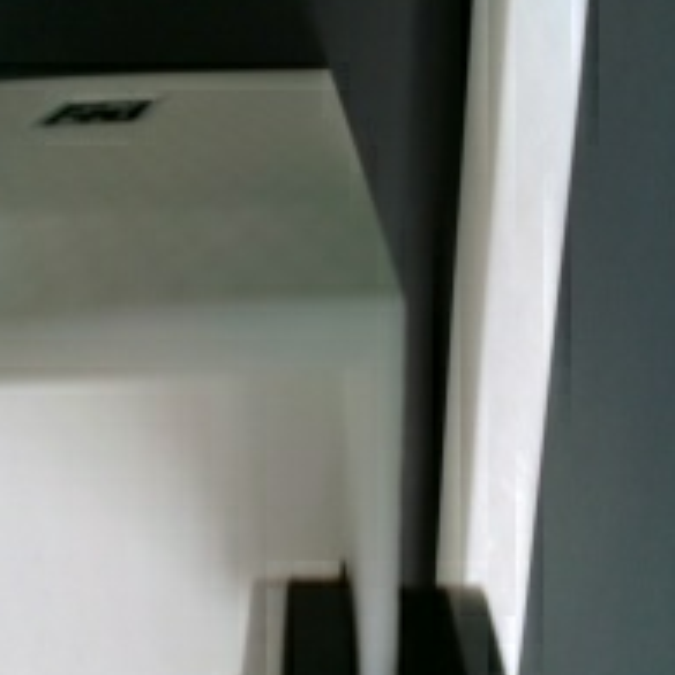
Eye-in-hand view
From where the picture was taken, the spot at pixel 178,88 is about 0.16 m away.
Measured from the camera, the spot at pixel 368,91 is 0.17 m away.
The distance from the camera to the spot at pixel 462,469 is 0.17 m.
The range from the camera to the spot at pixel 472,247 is 0.16 m.
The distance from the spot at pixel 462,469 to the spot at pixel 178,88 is 0.11 m.
